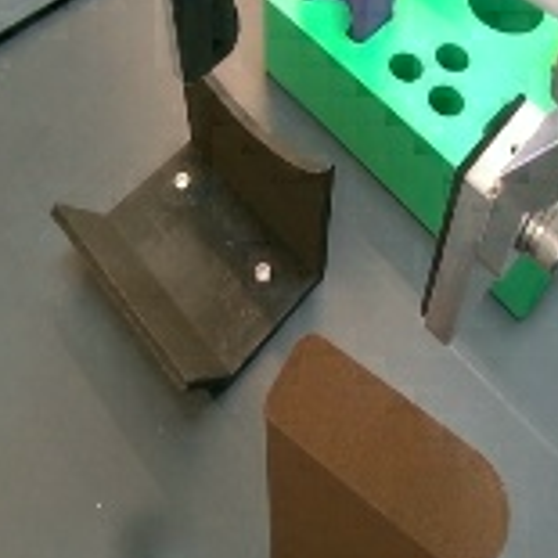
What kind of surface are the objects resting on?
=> They are on a flat, smooth grey surface.
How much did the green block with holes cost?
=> Can't tell from the photo.
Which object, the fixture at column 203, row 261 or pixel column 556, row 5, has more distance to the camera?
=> the fixture at column 203, row 261
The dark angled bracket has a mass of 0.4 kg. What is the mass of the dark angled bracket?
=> The dark angled bracket has a mass of 0.4 kg.
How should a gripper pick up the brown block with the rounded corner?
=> Grip it gently by its opposite flat sides.
